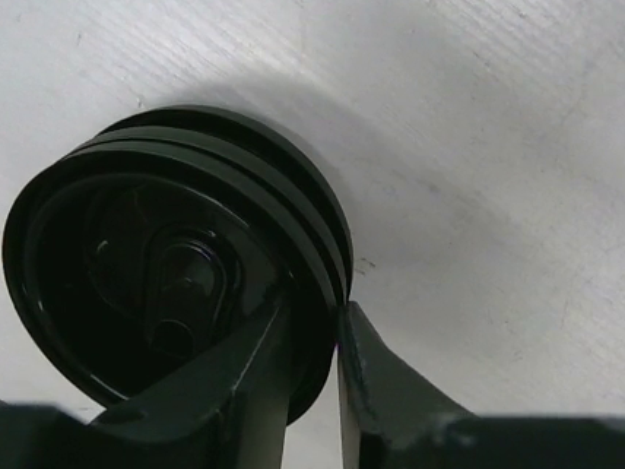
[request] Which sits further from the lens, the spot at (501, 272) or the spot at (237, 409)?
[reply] spot at (501, 272)
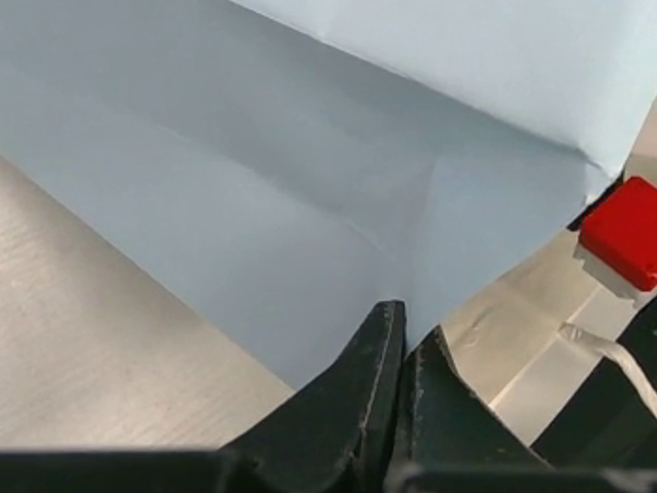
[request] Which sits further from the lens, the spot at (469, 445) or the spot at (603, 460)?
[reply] spot at (603, 460)
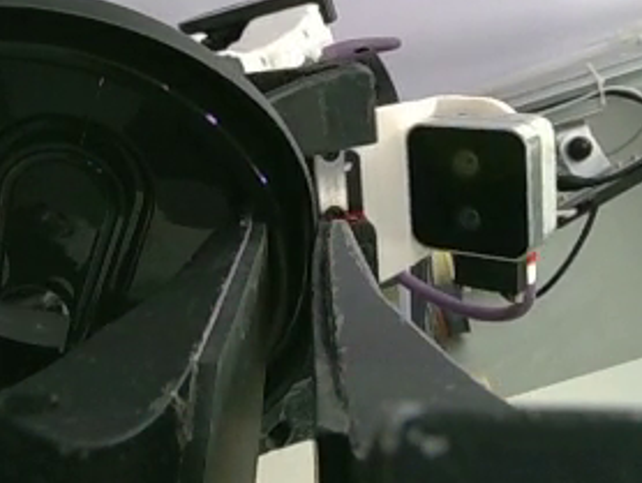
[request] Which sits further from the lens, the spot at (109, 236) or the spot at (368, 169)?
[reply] spot at (368, 169)
